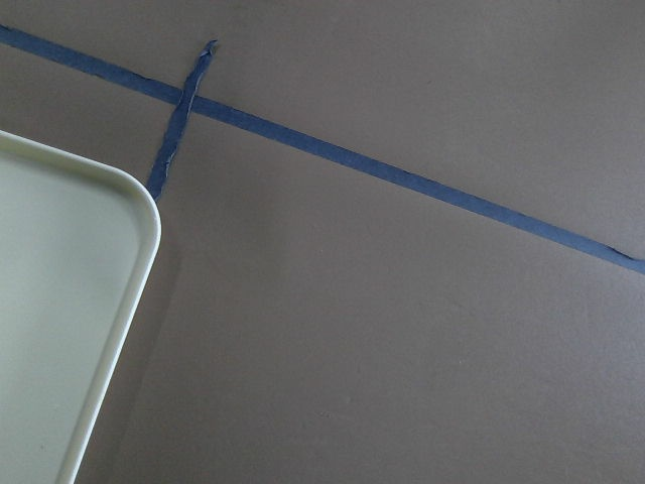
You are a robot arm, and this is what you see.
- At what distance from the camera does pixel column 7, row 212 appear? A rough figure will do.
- 0.24 m
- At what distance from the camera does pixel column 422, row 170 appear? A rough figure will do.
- 0.29 m
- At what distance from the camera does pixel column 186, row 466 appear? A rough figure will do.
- 0.25 m
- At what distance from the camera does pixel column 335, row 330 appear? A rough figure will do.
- 0.27 m
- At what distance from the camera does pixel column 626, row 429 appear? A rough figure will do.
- 0.30 m
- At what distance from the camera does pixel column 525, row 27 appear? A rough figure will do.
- 0.32 m
